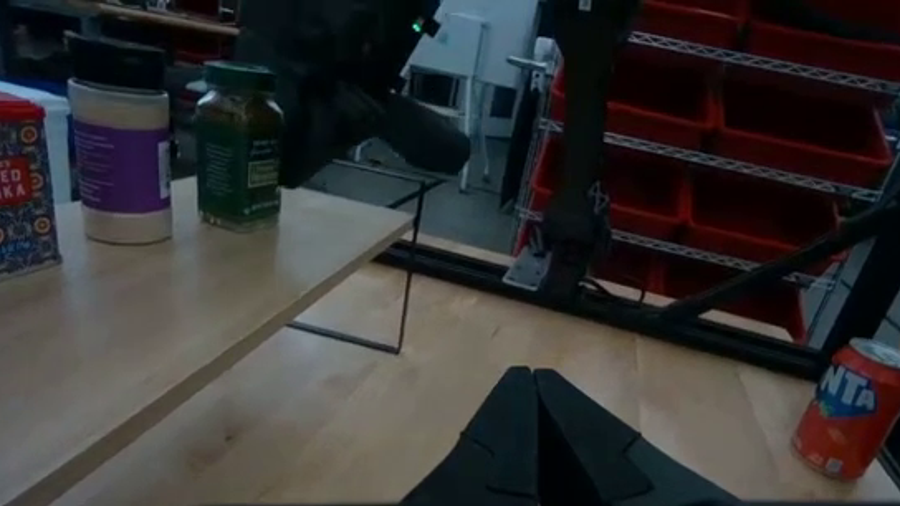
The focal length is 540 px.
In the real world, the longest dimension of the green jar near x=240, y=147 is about 4.3 in.
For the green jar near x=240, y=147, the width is 2.2 in.
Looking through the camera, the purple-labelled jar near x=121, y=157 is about 11.9 in away.
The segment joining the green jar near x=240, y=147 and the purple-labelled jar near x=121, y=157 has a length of 2.8 in.
